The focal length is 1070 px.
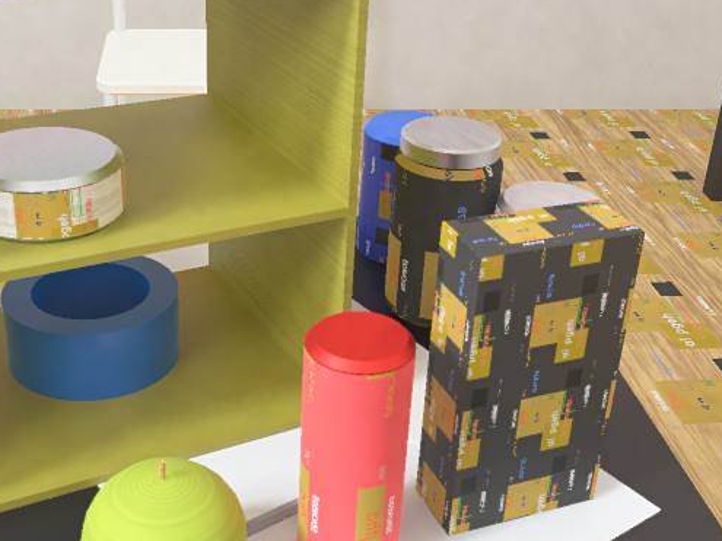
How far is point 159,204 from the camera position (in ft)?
1.946

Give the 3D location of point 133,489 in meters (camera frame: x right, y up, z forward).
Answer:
(-0.105, -0.101, 0.493)

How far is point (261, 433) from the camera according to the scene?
64.7 centimetres

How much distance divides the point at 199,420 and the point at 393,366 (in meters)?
0.205

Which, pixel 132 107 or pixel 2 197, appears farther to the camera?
pixel 132 107

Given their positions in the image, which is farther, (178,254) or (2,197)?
(178,254)

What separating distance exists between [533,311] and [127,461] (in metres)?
0.251

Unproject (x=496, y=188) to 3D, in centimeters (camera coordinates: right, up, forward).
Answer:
(9.3, 5.6, 73.7)

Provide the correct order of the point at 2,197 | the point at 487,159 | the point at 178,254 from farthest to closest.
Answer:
the point at 178,254 > the point at 487,159 > the point at 2,197

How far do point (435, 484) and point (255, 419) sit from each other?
12.8 cm

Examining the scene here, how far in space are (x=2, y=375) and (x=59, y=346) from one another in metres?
0.065

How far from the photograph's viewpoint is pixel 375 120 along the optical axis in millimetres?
836

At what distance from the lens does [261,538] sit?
1.877ft

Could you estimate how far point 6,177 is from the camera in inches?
20.87

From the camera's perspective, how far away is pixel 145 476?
501 mm

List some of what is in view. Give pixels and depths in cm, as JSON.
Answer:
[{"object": "jar", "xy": [431, 194], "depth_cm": 72.1}, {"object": "can", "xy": [353, 444], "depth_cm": 50.1}]

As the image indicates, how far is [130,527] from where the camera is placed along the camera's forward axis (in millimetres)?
480

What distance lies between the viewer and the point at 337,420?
497 mm
